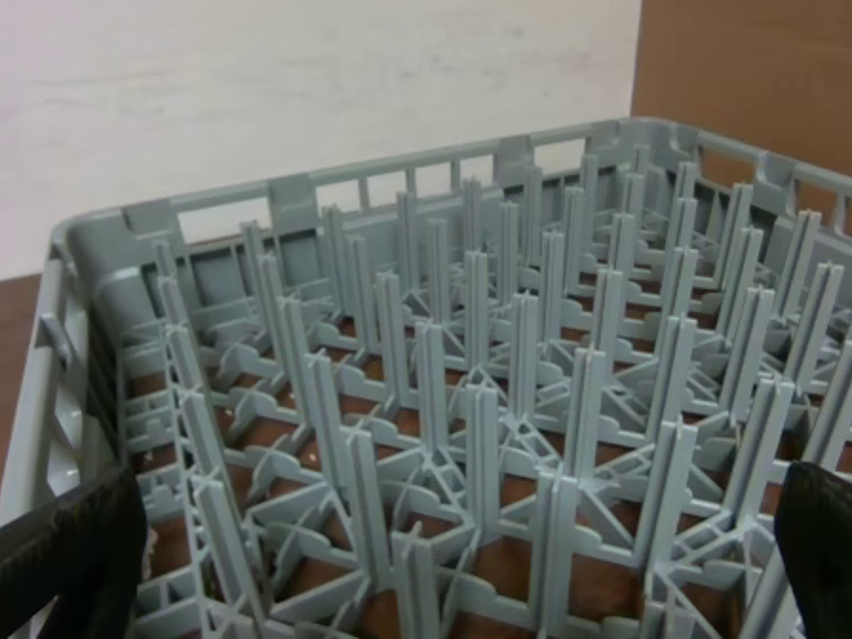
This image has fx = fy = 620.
In the left-right direction, the grey rack at pixel (231, 337) is displaced from the claw by 16.1 cm left.
In the gripper's forward direction, the gap from the tips to the grey rack at pixel (231, 337) measures 29.6 cm.
